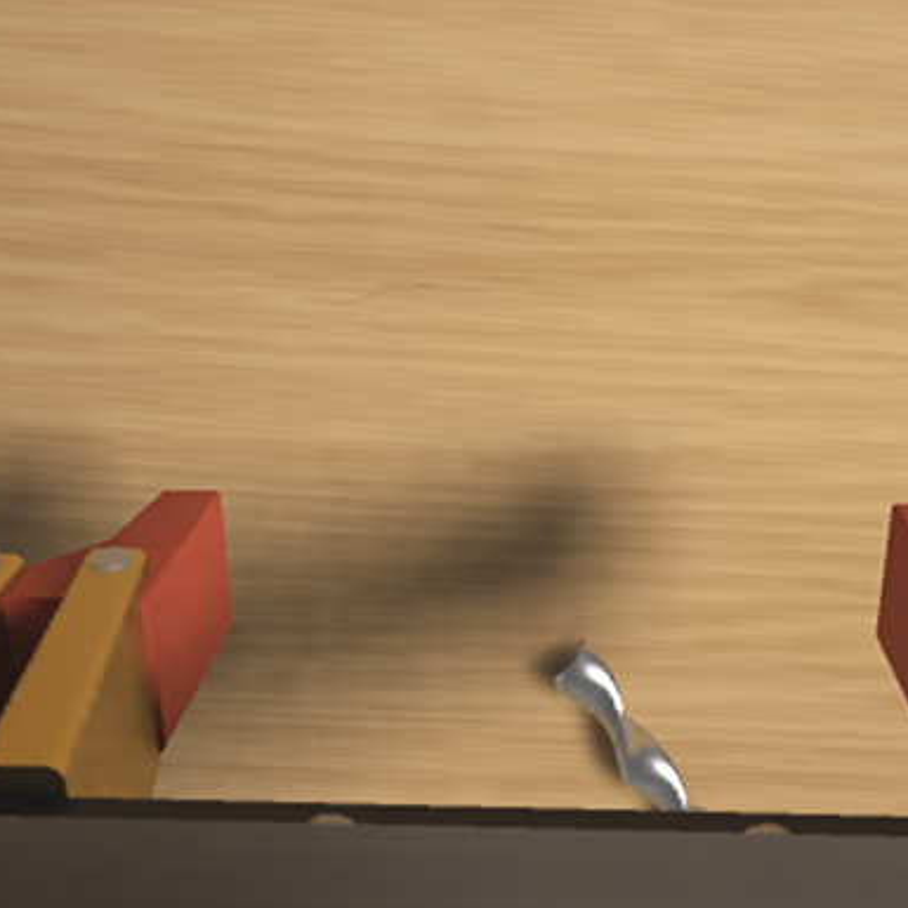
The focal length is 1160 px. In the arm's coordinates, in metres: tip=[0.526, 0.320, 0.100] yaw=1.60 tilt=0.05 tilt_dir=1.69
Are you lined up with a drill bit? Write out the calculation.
Drill bit: pixel (630, 737)
Going straight down, the gripper lands at: (539, 403)
Offset right in the picture ~ 0.019 m
Offset up in the picture ~ -0.068 m
Picture right, in the arm's axes = (cos(yaw), sin(yaw)) = (cos(1.60), sin(1.60)) = (-0.029, 1.000)
Picture up, in the arm's axes = (-sin(yaw), cos(yaw)) = (-1.000, -0.029)
Move = offset right * picture right + offset up * picture up = 0.019 * (-0.029, 1.000) + (-0.068) * (-1.000, -0.029) = (0.067, 0.021) m
Target = tip + move = (0.526, 0.320) + (0.067, 0.021) = (0.593, 0.341) m
Distance to move = sqrt(0.067**2 + 0.021**2) = 0.070 m
Lined up (within 0.02 m)? 0.070 >= 0.02, so no
